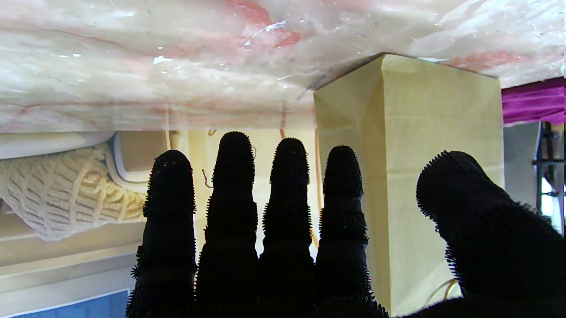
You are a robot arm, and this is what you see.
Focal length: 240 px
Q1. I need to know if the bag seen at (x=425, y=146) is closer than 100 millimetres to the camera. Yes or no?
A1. No

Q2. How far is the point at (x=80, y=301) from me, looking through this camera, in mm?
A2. Roughly 387 millimetres

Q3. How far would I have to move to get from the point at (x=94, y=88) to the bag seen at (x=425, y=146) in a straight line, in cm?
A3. Roughly 33.3 centimetres

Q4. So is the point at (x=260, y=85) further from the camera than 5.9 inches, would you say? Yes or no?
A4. Yes

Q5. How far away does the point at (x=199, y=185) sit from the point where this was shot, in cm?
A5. Roughly 54.1 centimetres

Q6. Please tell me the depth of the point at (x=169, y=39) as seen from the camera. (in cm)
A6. Roughly 16.8 centimetres

